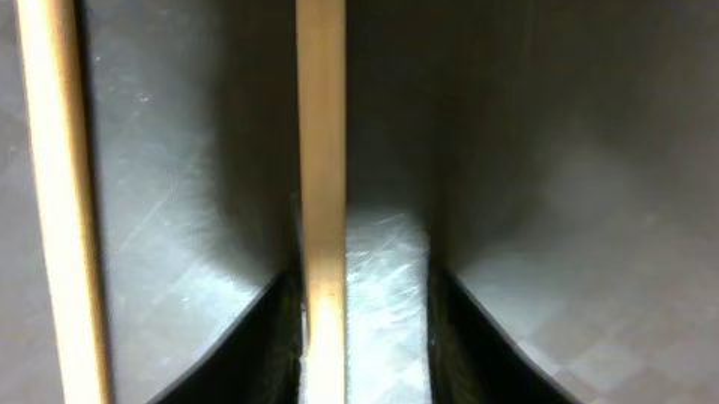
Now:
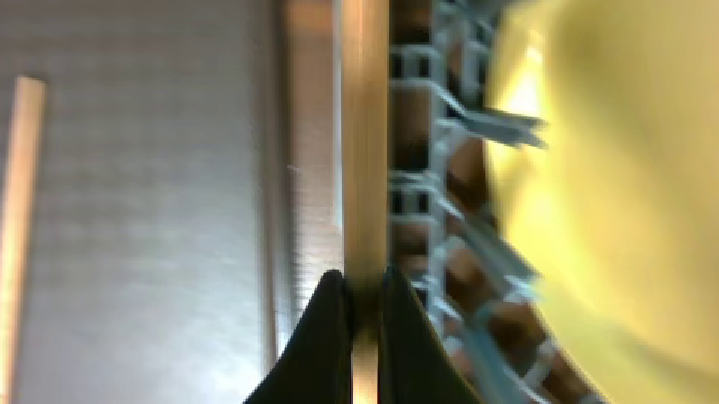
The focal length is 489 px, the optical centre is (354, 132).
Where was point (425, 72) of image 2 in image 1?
out of view
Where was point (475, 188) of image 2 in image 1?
out of view
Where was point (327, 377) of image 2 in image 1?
on the gripper
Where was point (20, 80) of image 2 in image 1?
out of view
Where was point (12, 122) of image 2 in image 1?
out of view
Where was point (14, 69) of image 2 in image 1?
out of view
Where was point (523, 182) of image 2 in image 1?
out of view
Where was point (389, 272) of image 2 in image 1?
on the gripper
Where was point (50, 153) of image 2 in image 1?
out of view
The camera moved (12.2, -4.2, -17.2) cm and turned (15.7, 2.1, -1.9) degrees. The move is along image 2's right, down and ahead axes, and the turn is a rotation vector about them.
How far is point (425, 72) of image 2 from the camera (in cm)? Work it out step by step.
Same point in image 1: out of view, so can't triangulate
Depth by eye ≈ 23.9 cm
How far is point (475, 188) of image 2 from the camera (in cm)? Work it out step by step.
Same point in image 1: out of view, so can't triangulate
Depth by eye ≈ 25.2 cm
